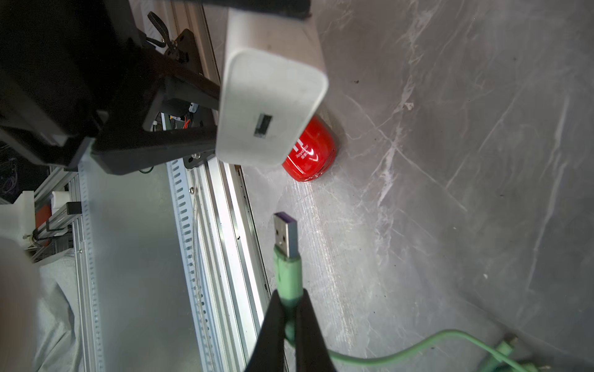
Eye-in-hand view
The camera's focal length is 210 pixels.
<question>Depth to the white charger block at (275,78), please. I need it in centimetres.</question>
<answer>That's 6.1 centimetres.</answer>
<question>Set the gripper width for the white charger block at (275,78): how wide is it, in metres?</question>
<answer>I'd estimate 0.032 metres.</answer>
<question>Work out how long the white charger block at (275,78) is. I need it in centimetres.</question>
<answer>Roughly 5.6 centimetres at its longest.</answer>
